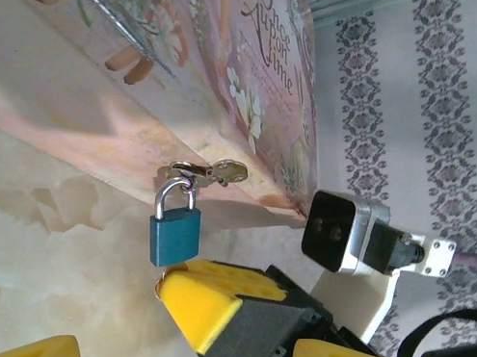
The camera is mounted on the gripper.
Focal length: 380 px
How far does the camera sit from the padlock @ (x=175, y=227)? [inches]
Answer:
About 6.8 inches from the camera.
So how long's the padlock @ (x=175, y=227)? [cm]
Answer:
Roughly 4.2 centimeters at its longest.
